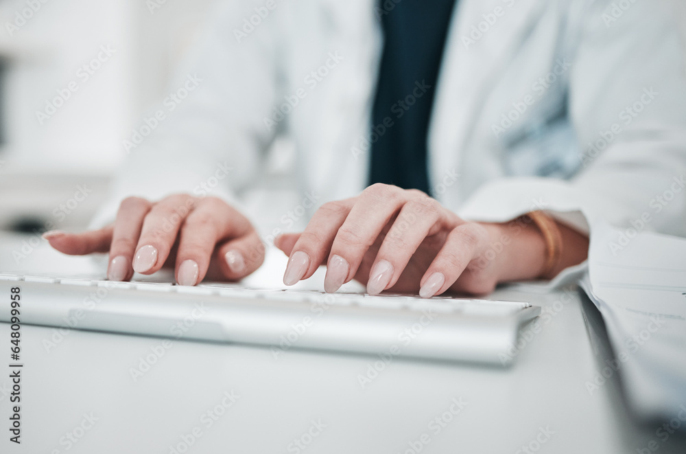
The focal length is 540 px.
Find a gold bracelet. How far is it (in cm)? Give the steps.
Location: (549, 242)
Edges: (542, 211), (554, 276)
Size in the image = √((554 − 542)² + (276 − 211)²) = 66 px
True size ≈ 4.8 cm
Distance from the camera = focal length × true size / size in the image = 540 × 4.8 / 66 = 39.3 cm
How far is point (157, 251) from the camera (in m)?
0.33
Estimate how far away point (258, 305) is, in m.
0.23
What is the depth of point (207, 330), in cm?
23.2
